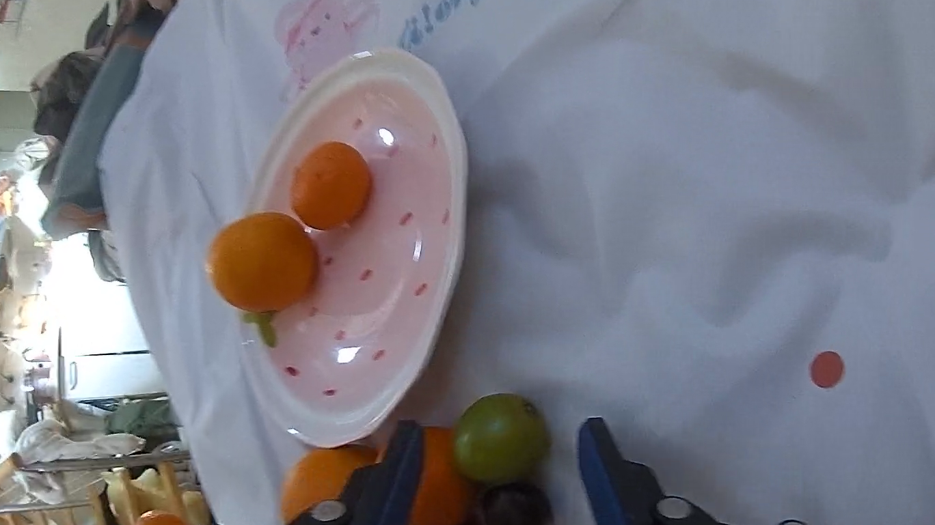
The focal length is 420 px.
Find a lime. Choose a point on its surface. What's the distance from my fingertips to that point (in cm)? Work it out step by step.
Where the fingertips would meet: at (505, 439), depth ≈ 12.9 cm
Lime: at (501, 437), depth ≈ 13.2 cm
Forward = object depth − fingertip depth = 13.2 − 12.9 = 0.3 cm
Right of the fingertips ≈ -0.1 cm
Down from the fingertips ≈ 0.0 cm
Straight-line distance = √(forward² + right² + down²) = √(0.3² + (-0.1)² + 0.0²) = 0.3 cm
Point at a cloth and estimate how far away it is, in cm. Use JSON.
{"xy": [763, 120], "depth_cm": 9.5}
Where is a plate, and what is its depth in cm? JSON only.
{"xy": [348, 351], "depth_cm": 20.4}
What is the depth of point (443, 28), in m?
0.164
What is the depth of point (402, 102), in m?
0.173
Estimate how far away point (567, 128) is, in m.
0.131
